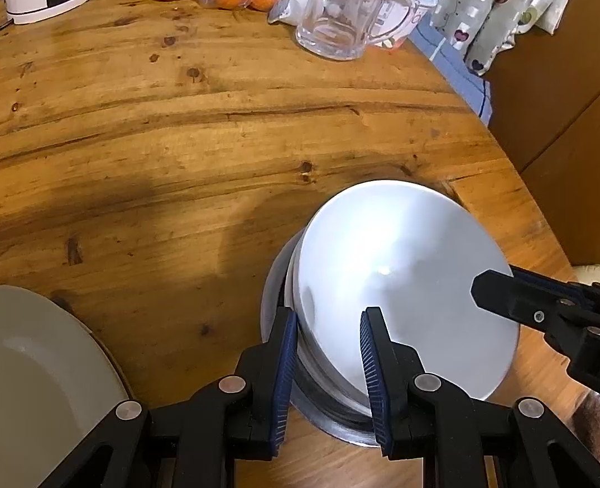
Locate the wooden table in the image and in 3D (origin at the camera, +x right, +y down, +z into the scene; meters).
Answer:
(116,147), at (-0.135, -0.068, 0.217)

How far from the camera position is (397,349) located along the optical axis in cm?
9.4

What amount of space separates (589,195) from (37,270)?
1.109 m

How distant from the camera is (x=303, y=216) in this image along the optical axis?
0.760ft

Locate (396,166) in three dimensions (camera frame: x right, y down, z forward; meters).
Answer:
(0.082, -0.065, 0.278)

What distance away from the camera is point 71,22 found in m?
0.269

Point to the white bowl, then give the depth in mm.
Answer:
[406,281], 168 mm

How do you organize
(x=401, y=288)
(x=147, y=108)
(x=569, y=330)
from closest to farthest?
(x=569, y=330) → (x=401, y=288) → (x=147, y=108)

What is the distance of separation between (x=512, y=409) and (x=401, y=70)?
1.300 ft

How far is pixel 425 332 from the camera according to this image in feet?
0.524

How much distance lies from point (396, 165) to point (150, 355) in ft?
0.772

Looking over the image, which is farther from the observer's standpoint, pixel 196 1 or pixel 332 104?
pixel 196 1

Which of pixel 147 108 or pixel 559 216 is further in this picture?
pixel 559 216

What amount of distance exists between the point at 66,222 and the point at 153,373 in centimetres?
11.0

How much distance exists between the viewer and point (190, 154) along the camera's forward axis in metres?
0.230

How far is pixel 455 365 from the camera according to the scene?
0.470ft

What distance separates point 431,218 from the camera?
163 millimetres

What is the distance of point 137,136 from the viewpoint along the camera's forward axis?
0.225 metres

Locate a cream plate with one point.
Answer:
(10, 393)

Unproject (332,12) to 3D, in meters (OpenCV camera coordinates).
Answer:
(0.028, -0.229, 0.283)
